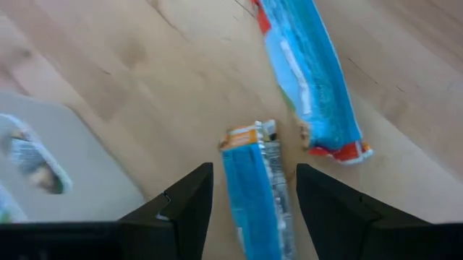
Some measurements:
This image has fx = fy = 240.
### Can you confirm the jaws are lined up with the shiny blue wrapped granola bar located at (255, 191) to within 0.04 m?
yes

### how far till the fingertips are even with the shiny blue wrapped granola bar located at (255, 191)
Report lengths in meters. Just the number.
0.019

